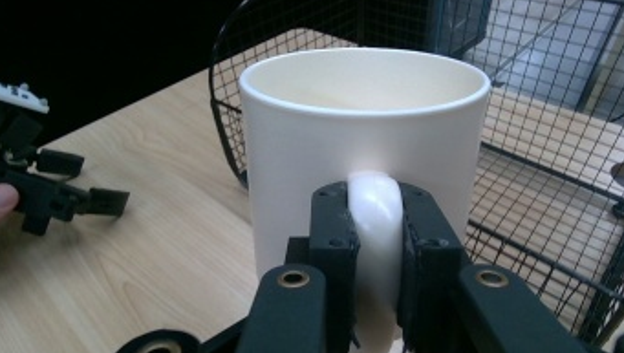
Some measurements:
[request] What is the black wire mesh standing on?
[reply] A light wooden surface
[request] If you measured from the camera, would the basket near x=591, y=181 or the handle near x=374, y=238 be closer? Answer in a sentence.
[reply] The handle is nearer the lens.
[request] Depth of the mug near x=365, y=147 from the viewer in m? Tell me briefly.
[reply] About 0.096 metres.
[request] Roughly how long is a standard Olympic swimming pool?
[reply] 50 metres
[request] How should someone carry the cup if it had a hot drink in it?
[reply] Hold it firmly by the handle and keep it upright so nothing spills.
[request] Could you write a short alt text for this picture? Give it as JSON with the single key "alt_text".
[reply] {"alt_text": "A black robot gripper holding a white mug by its handle, with black wire mesh behind it"}
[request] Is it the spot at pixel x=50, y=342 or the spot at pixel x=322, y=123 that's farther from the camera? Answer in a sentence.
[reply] That would be the spot at pixel x=50, y=342.
